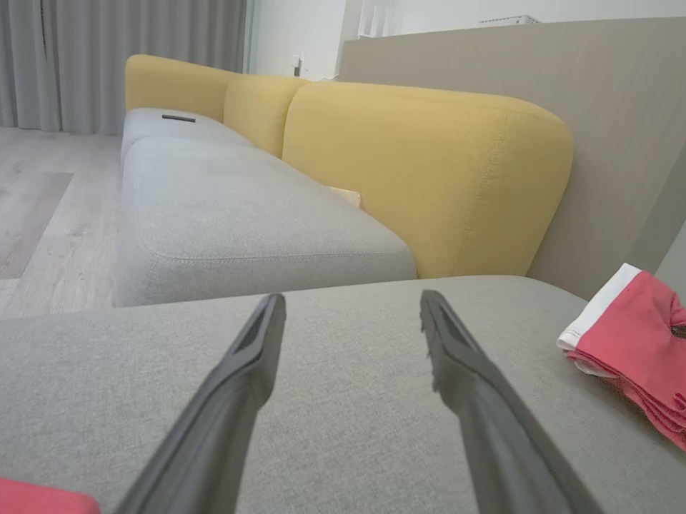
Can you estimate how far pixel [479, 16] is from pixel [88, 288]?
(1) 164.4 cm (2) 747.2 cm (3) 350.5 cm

(1) 164.4 cm

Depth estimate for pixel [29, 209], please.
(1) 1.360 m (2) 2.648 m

(1) 1.360 m

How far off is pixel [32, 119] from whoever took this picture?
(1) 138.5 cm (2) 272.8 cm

(2) 272.8 cm

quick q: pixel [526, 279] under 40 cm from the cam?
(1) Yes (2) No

(2) No

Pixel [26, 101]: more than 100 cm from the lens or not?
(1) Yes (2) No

(1) Yes

